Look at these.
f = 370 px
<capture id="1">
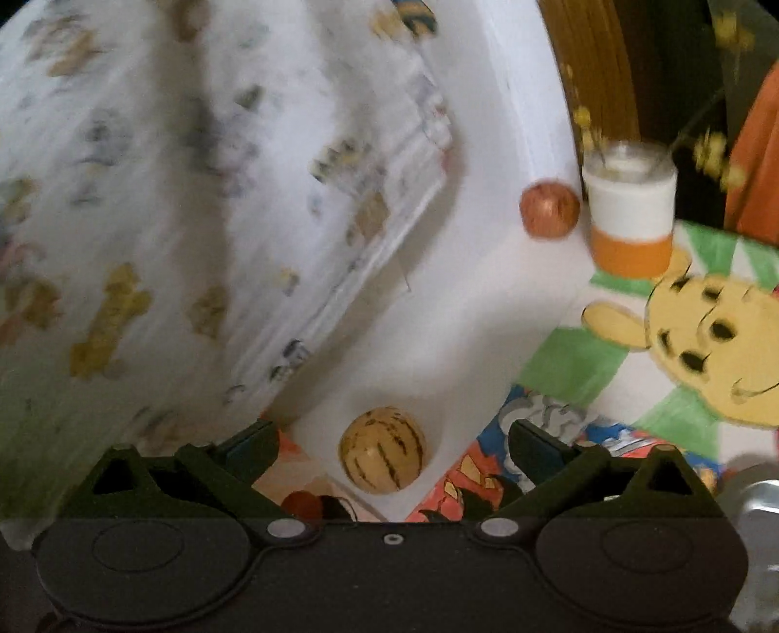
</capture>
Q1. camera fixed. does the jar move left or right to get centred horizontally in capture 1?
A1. left

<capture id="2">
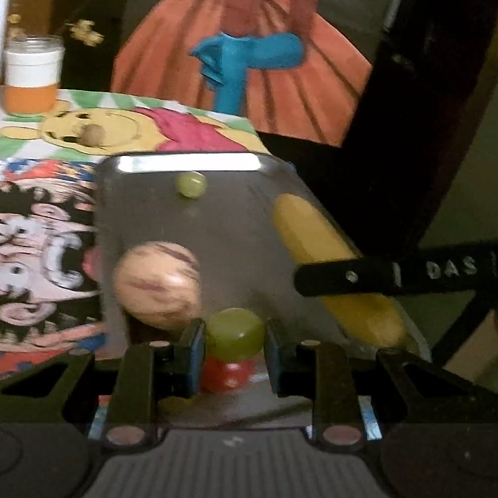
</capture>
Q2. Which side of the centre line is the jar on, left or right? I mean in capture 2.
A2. left

